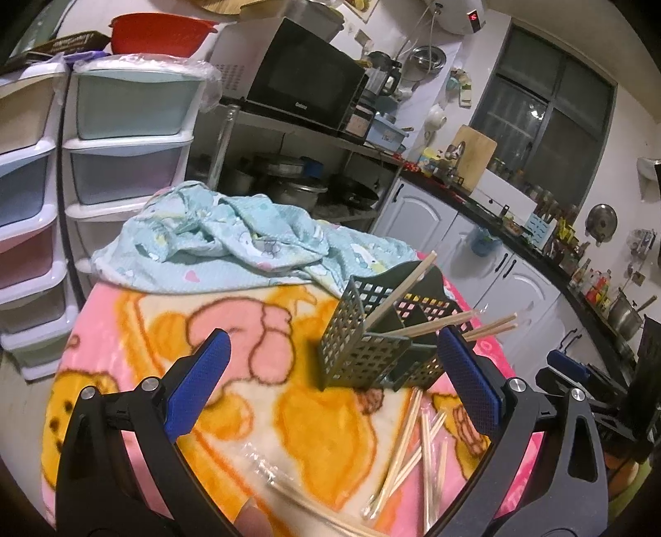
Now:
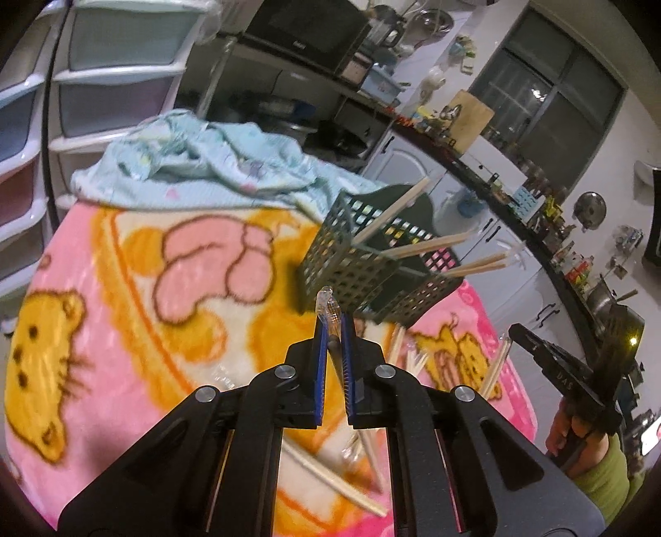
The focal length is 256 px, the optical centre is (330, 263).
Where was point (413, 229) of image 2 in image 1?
[425, 300]
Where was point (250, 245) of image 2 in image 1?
[269, 327]
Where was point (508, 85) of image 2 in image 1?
[506, 112]
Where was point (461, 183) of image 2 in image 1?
[473, 223]
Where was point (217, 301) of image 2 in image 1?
[242, 384]
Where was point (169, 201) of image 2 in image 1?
[188, 284]
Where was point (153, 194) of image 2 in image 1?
[173, 277]
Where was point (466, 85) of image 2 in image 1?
[467, 119]
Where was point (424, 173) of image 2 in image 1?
[436, 218]
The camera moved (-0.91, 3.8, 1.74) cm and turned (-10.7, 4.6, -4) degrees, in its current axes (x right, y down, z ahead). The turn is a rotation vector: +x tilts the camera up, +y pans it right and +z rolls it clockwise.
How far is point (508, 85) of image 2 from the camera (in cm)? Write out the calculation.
Same point in image 1: (506, 112)
Lens distortion: too large to triangulate
Estimated depth ≈ 131.9 cm
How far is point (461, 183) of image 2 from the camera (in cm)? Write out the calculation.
Same point in image 1: (473, 223)
Lens distortion: too large to triangulate
Estimated depth ≈ 124.5 cm
